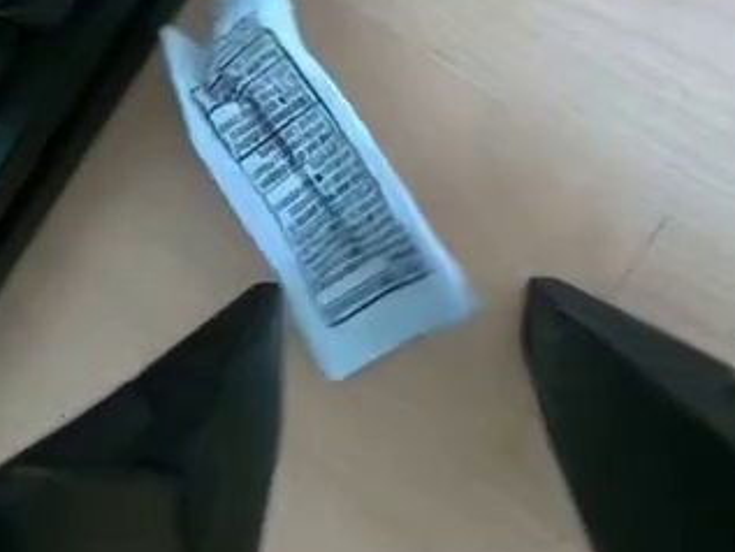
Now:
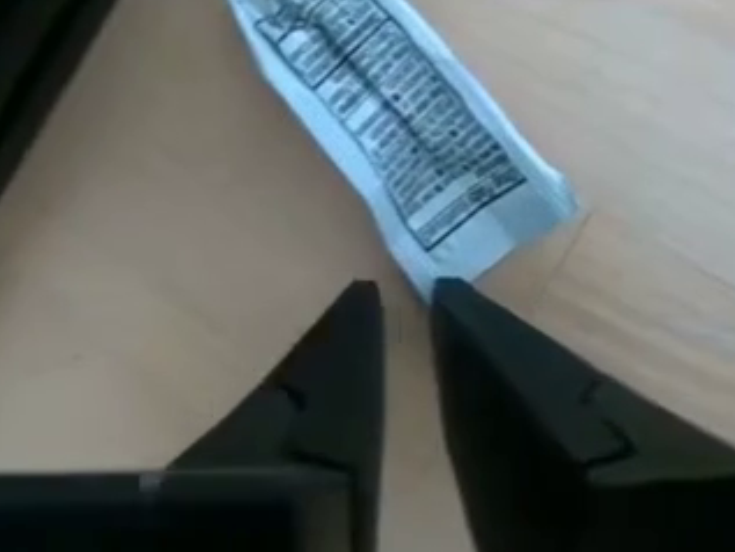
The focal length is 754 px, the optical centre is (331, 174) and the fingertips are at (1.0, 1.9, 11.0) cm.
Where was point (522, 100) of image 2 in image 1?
[601, 113]
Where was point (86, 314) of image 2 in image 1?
[145, 304]
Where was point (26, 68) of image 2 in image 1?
[100, 58]
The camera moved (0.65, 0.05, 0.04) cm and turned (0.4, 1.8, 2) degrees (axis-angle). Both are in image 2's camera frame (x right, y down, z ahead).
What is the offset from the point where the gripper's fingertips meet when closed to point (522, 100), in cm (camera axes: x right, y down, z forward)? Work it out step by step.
Match in image 1: (601, 113)
Lens distortion: small
Without the rotation = (601, 113) rotated by (-0.4, -1.8, -2) degrees = (572, 110)
Disparity in x = 572 − 522 = 50 px
Pixels from centre = 572 − 331 = 241 px
Depth = (focal length × move right − pixels from centre × move ahead) / disparity = (754 × 0.65 − 241 × 0.04) / 50 = (490.1 − 9.64) / 50 = 480.46 / 50 = 9.6 cm
Right of the camera = (x − centre x) × depth / focal length = (522 − 331) × 9.6 / 754 = 2.4 cm
Down from the camera = (y − centre y) × depth / focal length = (100 − 174) × 9.6 / 754 = -0.9 cm
Offset = (right, down, depth) − fingertips = (2.4, -0.9, 9.6) − (1.0, 1.9, 11.0) = (1.4, -2.8, -1.4) cm
Between the fingers? no
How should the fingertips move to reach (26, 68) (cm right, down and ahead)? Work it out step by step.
Match in image 1: (100, 58)
Lens distortion: small
Without the rotation = (100, 58) rotated by (-0.4, -1.8, -2) degrees = (70, 71)
Disparity in x = 70 − 26 = 44 px
Pixels from centre = 70 − 331 = -261 px
Depth = (focal length × move right − pixels from centre × move ahead) / disparity = (754 × 0.65 − (-261) × 0.04) / 44 = (490.1 − (-10.44)) / 44 = 500.54 / 44 = 11.4 cm
Right of the camera = (x − centre x) × depth / focal length = (26 − 331) × 11.4 / 754 = -4.6 cm
Down from the camera = (y − centre y) × depth / focal length = (68 − 174) × 11.4 / 754 = -1.6 cm
Offset = (right, down, depth) − fingertips = (-4.6, -1.6, 11.4) − (1.0, 1.9, 11.0) = (-5.6, -3.5, 0.4) cm
Between the fingers? no
